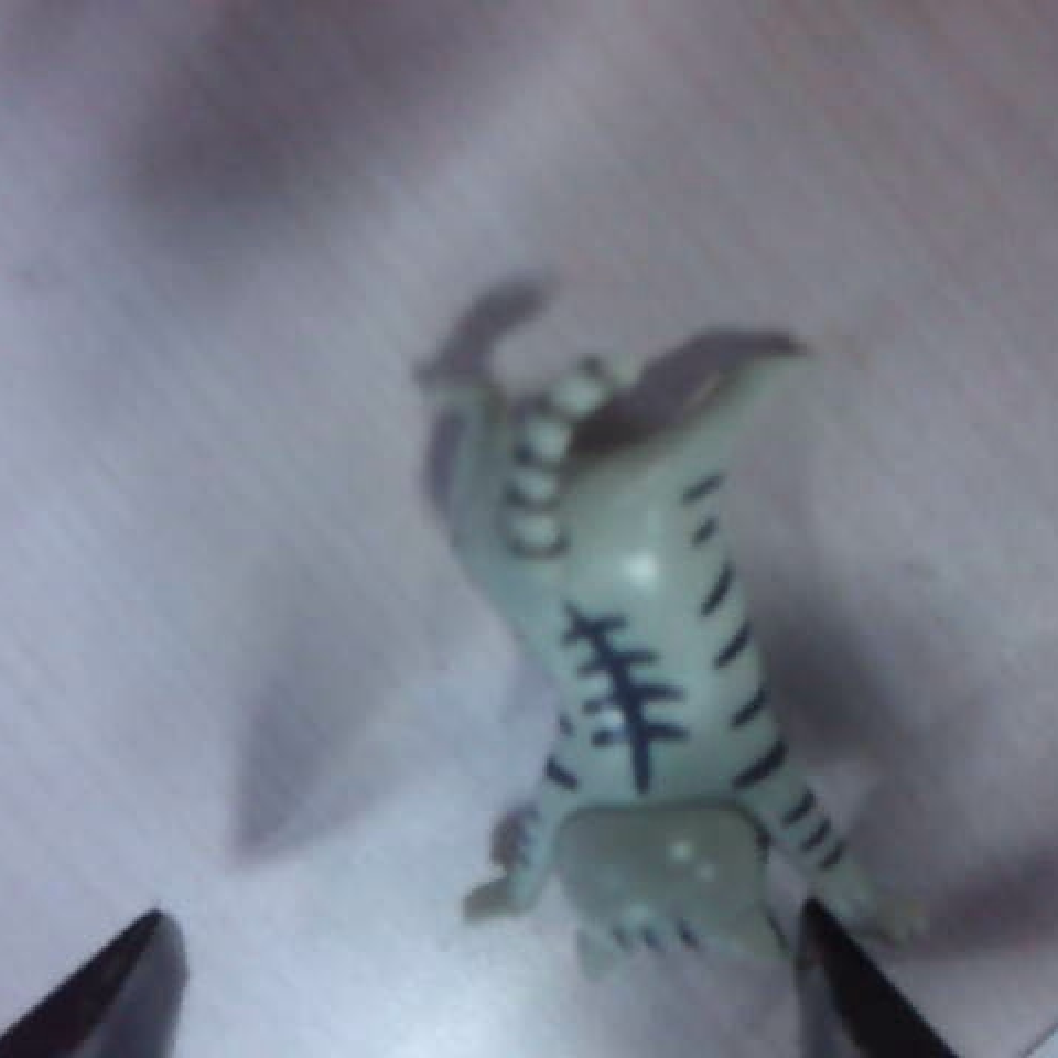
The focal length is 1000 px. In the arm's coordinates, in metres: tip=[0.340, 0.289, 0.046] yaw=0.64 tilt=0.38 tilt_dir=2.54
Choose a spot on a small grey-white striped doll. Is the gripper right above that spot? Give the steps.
Small grey-white striped doll: pixel (633, 706)
Spot straight below the gripper: (512, 879)
Offset right in the image: about 0.013 m
Offset up in the image: about 0.024 m
Image right, in the arm's axes = (cos(yaw), sin(yaw)) = (cos(0.64), sin(0.64)) = (0.802, 0.597)
Image up, in the arm's axes = (-sin(yaw), cos(yaw)) = (-0.597, 0.802)
Move = offset right * image right + offset up * image up = 0.013 * (0.802, 0.597) + 0.024 * (-0.597, 0.802) = (-0.004, 0.027) m
Goal = tip + move = (0.340, 0.289) + (-0.004, 0.027) = (0.336, 0.316) m
Length of the move = sqrt((-0.004)^2 + 0.027^2) = 0.027 m
Lined up (within 0.02 m)? 0.027 >= 0.02, so no
